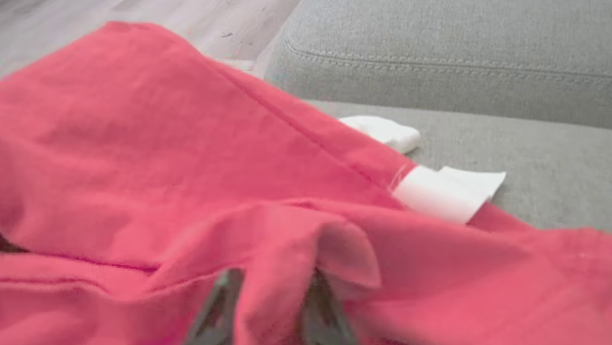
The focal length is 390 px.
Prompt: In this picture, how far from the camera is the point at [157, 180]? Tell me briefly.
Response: Somewhere near 12.4 centimetres.

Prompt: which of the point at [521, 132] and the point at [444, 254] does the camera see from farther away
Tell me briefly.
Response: That's the point at [521, 132].

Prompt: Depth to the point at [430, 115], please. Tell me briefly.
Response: It's roughly 23.4 centimetres from the lens.

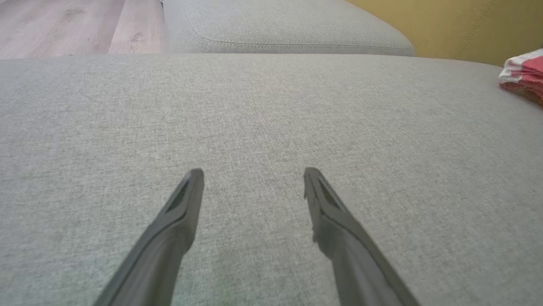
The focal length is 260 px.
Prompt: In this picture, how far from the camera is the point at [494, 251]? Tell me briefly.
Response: Somewhere near 14.1 centimetres.

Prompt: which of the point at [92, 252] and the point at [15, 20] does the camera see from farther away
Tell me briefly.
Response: That's the point at [15, 20].

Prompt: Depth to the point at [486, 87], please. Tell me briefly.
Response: It's roughly 33.9 centimetres from the lens.

